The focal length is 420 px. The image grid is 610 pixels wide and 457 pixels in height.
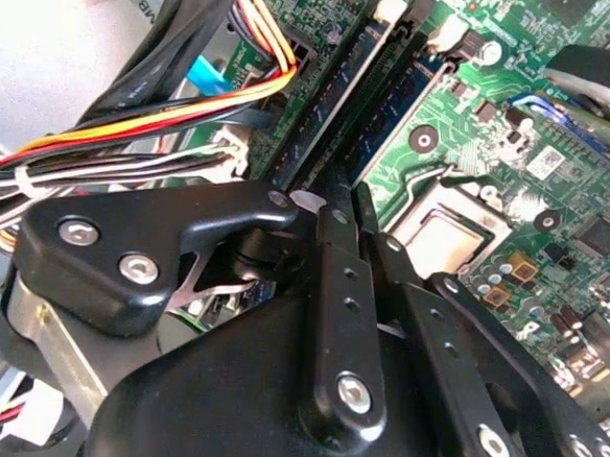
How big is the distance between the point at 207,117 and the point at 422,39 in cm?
7.9

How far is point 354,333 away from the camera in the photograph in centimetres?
7.9

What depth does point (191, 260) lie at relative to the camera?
0.321 feet

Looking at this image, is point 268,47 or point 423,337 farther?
point 268,47

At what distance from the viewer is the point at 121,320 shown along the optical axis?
0.070 metres

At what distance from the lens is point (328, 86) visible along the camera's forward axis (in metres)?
0.143

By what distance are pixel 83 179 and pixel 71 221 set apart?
4.5 cm

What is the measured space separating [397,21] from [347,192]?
0.058 metres

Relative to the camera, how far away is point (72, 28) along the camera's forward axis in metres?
0.155

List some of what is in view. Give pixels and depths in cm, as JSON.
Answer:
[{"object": "white latch", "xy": [391, 7], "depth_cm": 12.0}]

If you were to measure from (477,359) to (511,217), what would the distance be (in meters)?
0.103

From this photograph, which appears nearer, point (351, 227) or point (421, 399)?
point (421, 399)

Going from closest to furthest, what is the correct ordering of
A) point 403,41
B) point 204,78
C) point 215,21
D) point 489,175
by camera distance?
point 215,21, point 204,78, point 403,41, point 489,175

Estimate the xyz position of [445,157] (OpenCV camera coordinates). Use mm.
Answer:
(58, -30, 170)

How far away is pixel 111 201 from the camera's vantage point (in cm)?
8.4

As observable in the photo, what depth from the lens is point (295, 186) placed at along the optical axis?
0.548ft

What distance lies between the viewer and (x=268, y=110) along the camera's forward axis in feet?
0.436

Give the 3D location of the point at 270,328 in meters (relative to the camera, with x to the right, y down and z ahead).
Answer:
(-0.007, 0.019, 0.080)
